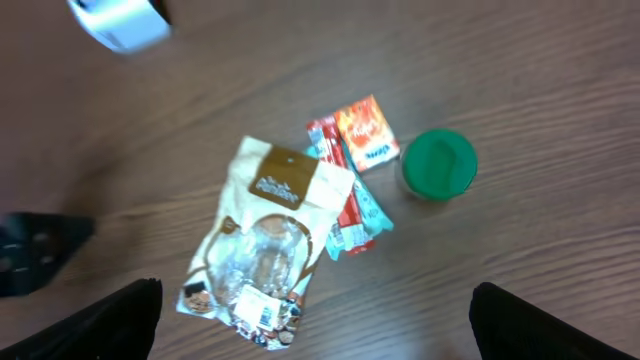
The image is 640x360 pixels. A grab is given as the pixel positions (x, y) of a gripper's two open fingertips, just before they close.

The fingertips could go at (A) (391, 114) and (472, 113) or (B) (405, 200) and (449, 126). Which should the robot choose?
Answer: B

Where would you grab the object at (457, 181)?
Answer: [[417, 127], [450, 207]]

